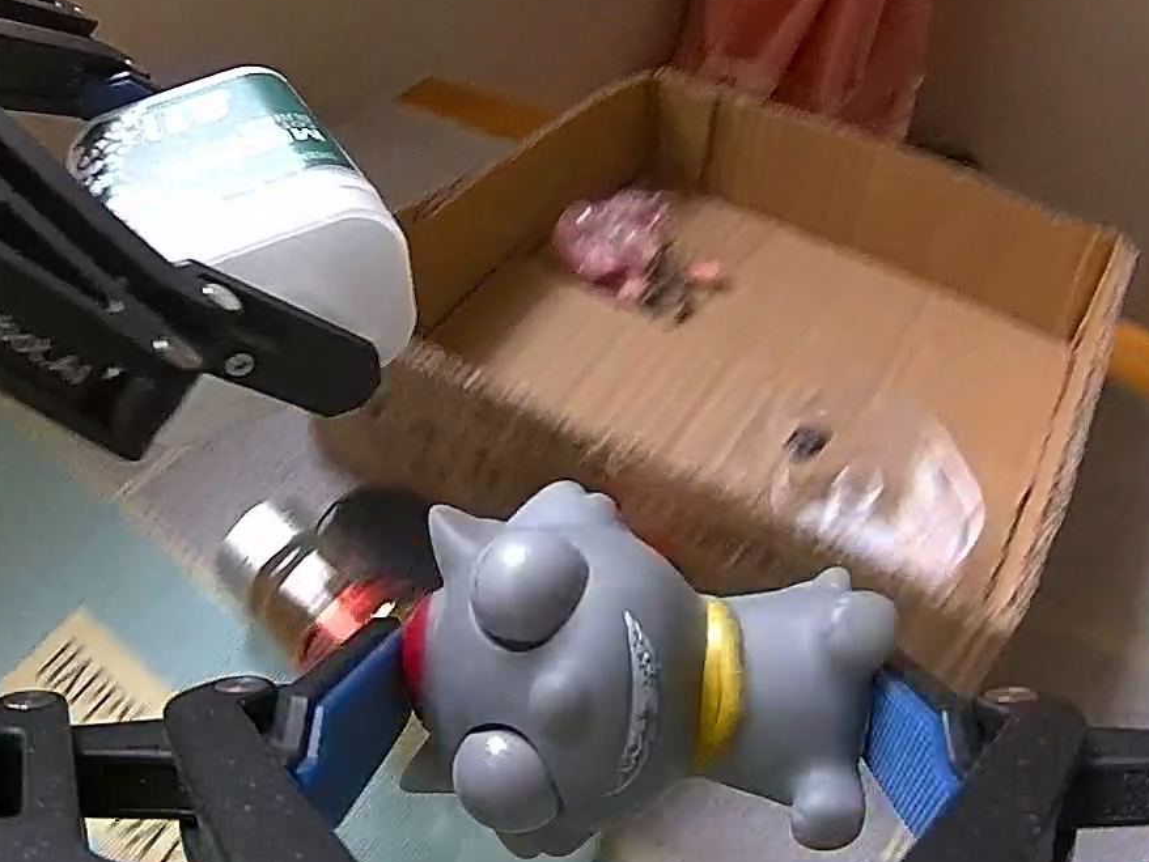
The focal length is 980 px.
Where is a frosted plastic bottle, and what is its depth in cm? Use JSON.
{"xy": [223, 172], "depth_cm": 18.4}
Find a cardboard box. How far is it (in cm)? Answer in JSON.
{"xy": [877, 267], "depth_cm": 46.8}
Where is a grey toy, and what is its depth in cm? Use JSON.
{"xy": [580, 679], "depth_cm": 11.5}
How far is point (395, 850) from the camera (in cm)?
25.9
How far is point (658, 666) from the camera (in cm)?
11.9
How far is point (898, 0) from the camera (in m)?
0.917
